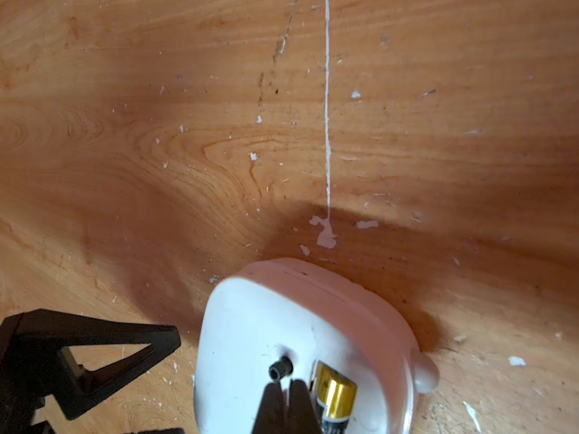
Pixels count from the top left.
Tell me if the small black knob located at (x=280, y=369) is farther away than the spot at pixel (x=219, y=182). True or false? false
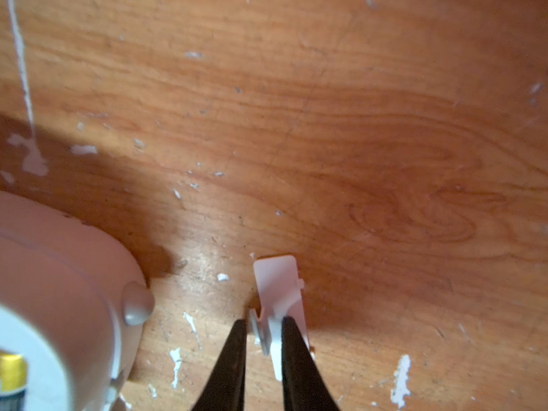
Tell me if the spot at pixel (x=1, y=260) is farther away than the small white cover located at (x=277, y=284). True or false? false
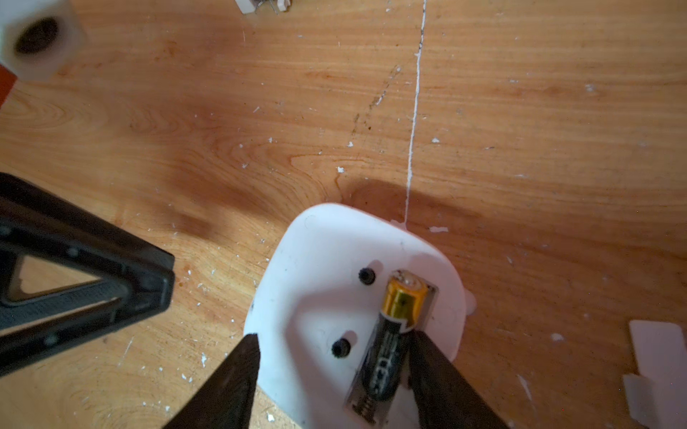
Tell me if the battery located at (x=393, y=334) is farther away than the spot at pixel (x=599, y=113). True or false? false
